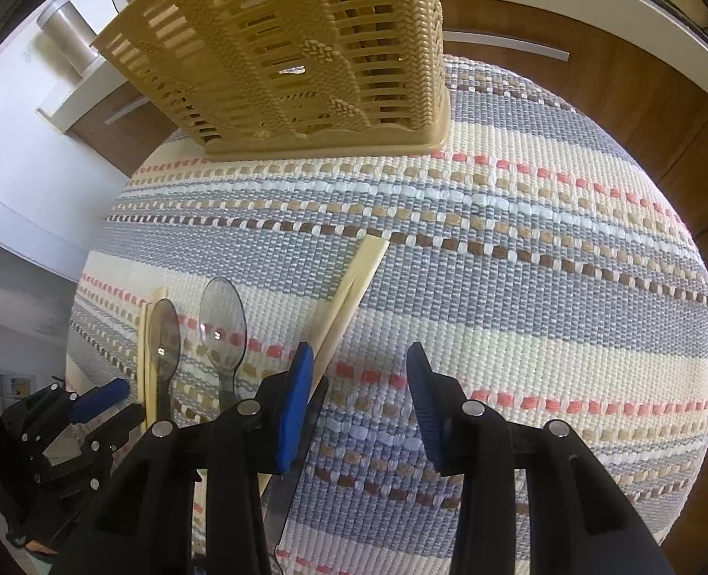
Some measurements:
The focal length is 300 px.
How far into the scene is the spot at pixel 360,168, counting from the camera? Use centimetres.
16.4 centimeters

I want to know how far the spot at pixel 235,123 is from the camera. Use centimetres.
15.3 centimeters

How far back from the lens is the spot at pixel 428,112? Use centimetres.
12.7 centimeters

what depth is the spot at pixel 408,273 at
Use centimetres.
14.2 centimeters

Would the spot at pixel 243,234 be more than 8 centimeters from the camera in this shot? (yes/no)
yes

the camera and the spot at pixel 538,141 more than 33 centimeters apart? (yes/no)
no

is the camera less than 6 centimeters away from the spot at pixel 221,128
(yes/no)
no

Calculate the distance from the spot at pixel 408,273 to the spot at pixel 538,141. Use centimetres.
12.2 centimeters

